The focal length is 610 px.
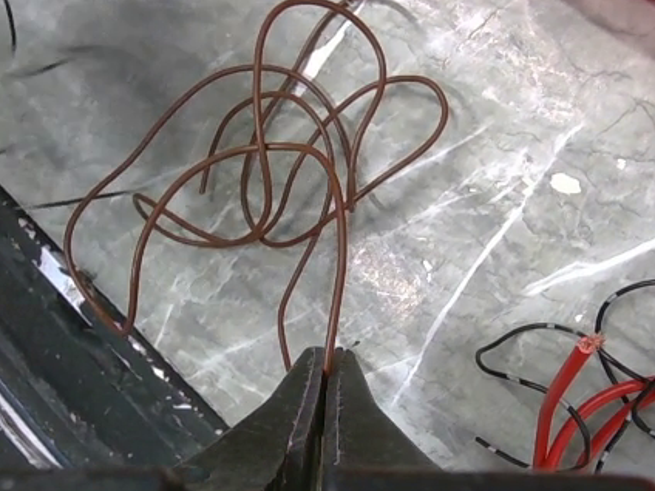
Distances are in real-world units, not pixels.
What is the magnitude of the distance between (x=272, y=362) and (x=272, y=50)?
105 mm

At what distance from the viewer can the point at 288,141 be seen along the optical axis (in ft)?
0.67

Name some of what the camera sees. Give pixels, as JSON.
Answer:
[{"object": "brown wire", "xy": [263, 153]}]

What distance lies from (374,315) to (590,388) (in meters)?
0.07

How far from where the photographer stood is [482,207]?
0.18 meters

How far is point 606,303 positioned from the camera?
0.539 feet

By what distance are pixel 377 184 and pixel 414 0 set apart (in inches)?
2.22

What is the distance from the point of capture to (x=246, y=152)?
0.21 m

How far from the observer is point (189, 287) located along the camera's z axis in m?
0.22

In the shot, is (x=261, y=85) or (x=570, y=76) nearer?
(x=570, y=76)

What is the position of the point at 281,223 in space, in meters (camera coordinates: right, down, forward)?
(-0.015, -0.007, 0.205)

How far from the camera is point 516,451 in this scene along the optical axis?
0.17 metres

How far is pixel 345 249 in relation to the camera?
0.19 m

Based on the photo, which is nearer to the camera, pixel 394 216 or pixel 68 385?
pixel 394 216

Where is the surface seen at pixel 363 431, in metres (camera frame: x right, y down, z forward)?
(0.006, 0.028, 0.091)

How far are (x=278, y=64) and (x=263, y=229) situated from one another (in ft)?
0.18

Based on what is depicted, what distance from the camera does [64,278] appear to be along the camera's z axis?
240 millimetres

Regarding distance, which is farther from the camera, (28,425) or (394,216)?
(28,425)
